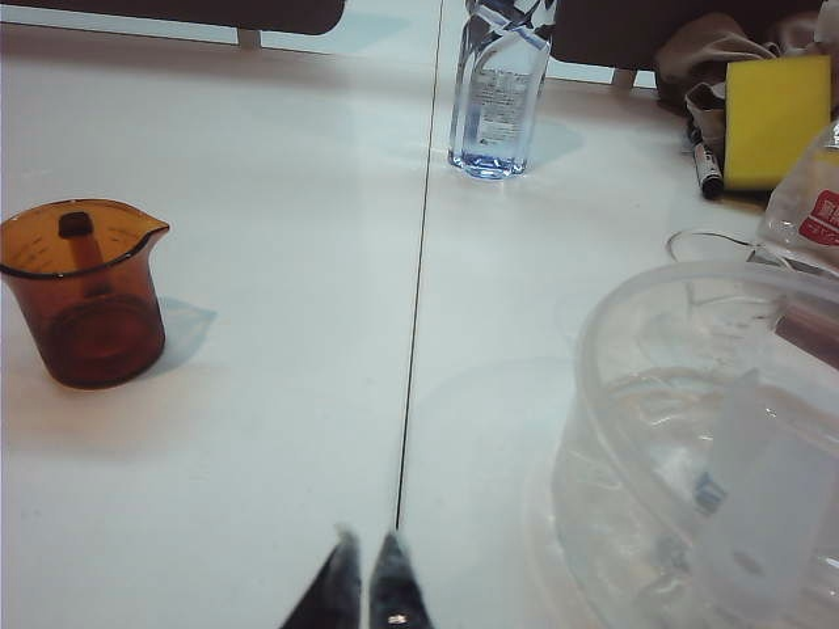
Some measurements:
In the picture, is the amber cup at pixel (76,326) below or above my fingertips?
above
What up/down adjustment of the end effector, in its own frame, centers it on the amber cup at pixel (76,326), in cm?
down 4.6
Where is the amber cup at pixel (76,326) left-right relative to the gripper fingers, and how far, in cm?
left 13.1
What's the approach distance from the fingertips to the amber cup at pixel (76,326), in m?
0.133
